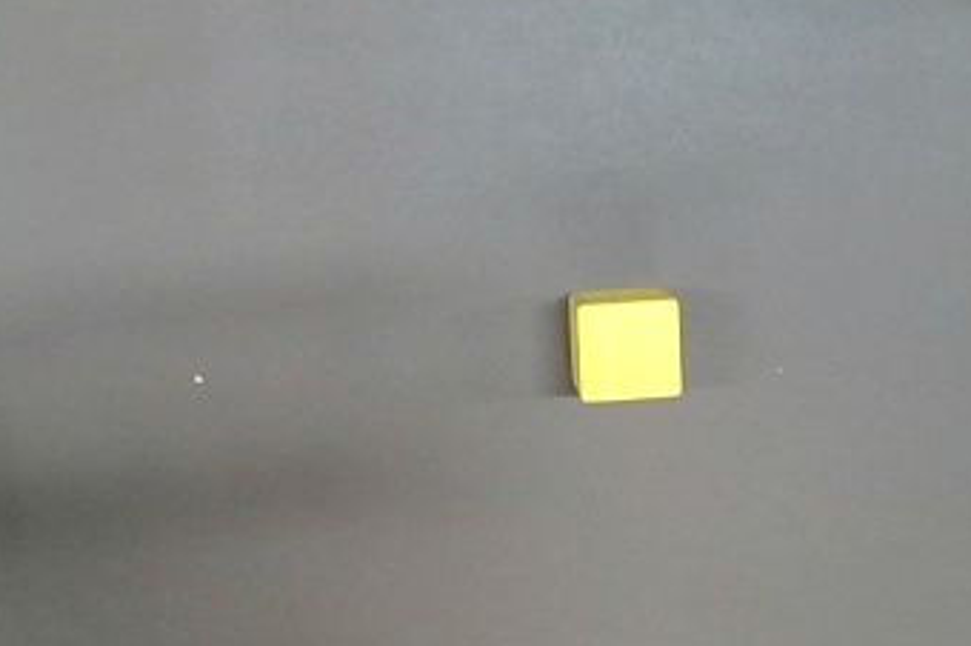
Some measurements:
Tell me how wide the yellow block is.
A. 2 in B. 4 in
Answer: A.
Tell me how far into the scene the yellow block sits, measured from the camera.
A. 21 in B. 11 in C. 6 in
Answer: A.
